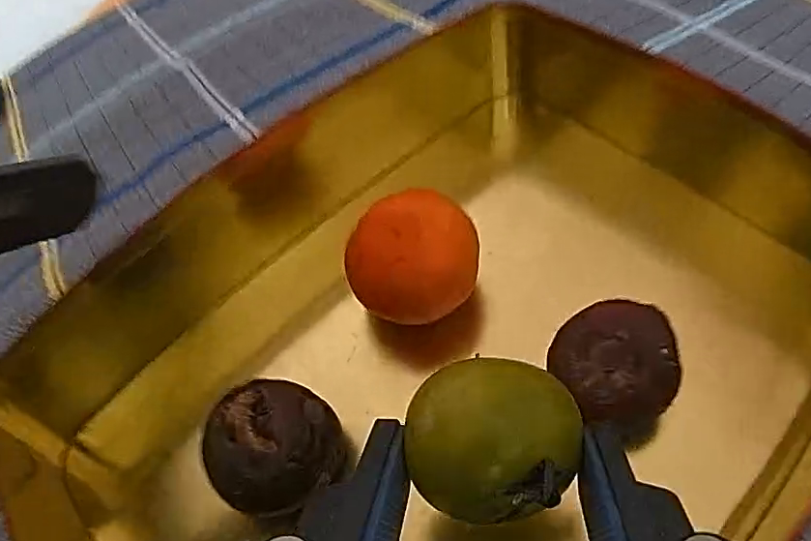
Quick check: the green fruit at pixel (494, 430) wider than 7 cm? no
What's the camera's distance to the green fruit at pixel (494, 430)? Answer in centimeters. 10.6 cm
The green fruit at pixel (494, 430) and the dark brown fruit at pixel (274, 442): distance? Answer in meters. 0.065 m
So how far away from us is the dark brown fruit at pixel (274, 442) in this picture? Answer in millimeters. 138 mm
